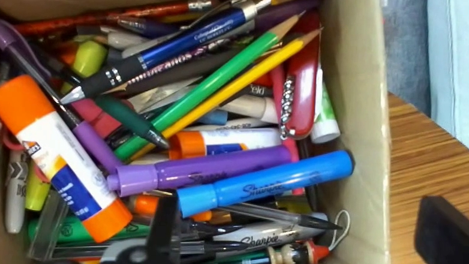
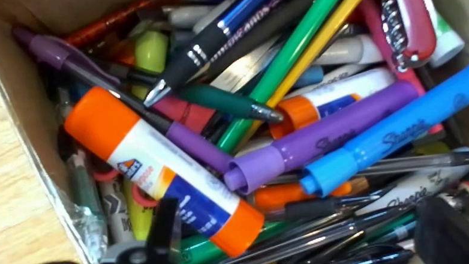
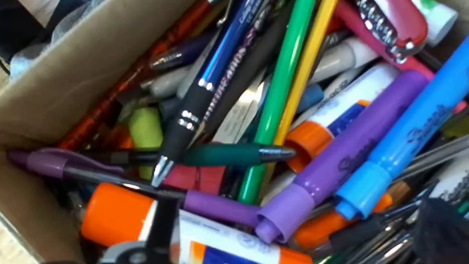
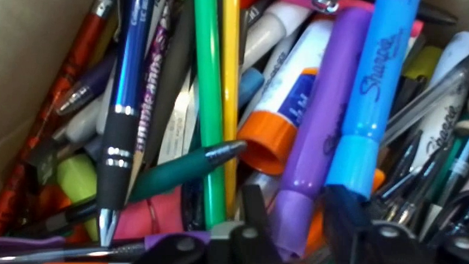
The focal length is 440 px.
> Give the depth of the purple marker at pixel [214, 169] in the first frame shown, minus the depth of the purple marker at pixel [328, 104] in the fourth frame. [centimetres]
9.1 cm.
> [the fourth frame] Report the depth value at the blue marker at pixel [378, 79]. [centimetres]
Around 18.1 cm.
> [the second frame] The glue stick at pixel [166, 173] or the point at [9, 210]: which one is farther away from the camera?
The point at [9, 210].
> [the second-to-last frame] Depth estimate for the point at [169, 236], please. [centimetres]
Around 12.4 cm.
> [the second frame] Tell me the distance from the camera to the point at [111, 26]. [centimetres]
Around 23.1 cm.
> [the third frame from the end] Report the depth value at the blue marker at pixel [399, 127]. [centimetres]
Around 22.9 cm.
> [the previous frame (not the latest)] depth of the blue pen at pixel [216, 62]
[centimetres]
Around 20.9 cm.
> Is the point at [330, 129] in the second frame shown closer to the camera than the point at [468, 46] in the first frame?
Yep.
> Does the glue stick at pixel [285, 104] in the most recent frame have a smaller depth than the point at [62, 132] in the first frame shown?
Yep.
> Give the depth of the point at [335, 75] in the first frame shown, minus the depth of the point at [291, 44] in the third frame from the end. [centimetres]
7.7 cm.
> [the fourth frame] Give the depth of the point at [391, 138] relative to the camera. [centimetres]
Around 20.1 cm.
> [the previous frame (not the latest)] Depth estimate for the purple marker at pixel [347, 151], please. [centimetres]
Around 20.9 cm.
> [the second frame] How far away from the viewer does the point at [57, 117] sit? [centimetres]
Around 22.6 cm.
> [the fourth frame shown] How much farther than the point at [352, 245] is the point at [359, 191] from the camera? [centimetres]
Around 2.7 cm.
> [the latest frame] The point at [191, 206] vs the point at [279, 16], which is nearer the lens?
The point at [191, 206].
